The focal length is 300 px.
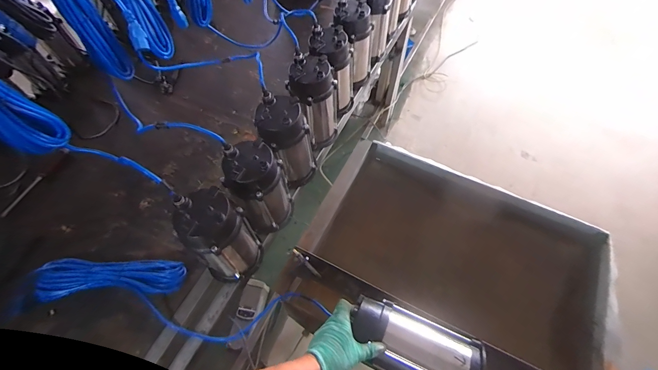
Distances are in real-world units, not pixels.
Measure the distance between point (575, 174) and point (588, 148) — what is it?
17.1 cm

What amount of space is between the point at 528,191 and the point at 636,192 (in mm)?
460

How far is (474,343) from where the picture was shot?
584 mm

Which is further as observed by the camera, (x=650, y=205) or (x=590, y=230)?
(x=650, y=205)

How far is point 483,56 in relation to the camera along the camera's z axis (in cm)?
222.0

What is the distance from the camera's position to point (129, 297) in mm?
709

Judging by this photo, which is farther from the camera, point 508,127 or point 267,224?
point 508,127

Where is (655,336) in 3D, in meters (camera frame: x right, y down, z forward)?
(1.456, 0.677, 1.346)

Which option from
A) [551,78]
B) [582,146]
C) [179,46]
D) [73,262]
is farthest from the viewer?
[551,78]

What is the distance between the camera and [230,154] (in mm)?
639

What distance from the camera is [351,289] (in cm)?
71.3

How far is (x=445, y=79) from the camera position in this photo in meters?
2.16

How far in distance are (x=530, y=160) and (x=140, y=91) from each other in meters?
2.02

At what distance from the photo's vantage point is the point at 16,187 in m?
0.88

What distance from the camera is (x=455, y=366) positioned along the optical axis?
54.9cm

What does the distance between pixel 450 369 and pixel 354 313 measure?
0.640ft

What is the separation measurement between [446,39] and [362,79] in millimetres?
1660

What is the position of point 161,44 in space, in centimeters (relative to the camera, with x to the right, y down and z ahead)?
(-35.8, -30.0, 64.4)

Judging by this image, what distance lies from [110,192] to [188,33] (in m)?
0.70

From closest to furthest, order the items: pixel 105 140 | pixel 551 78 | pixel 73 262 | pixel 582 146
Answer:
pixel 73 262
pixel 105 140
pixel 582 146
pixel 551 78

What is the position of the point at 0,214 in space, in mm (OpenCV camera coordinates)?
(-937, 85, 859)

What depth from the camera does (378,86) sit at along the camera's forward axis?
176.3 cm

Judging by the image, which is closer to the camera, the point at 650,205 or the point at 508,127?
the point at 650,205
